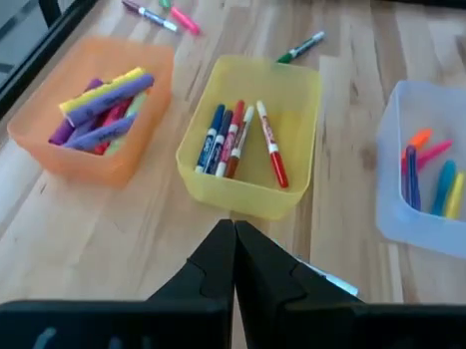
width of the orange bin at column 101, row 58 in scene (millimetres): 140
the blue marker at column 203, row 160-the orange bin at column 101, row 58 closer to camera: blue marker
